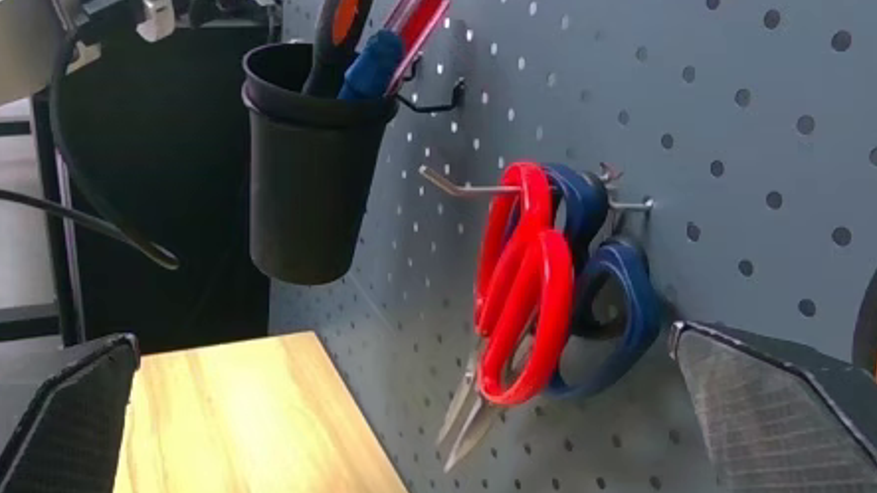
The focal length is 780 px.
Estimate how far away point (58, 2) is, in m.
0.322
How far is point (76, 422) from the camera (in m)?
0.083
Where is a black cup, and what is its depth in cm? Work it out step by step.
Position in the image: (313, 145)
Edge pixels: (252, 164), (375, 164)
Span in the image = 375 - 252 = 123 px
True span ~ 6.5 cm
Distance from the camera = focal length * true span / span in the image = 780 * 6.5 / 123 = 41.2 cm
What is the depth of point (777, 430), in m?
0.083
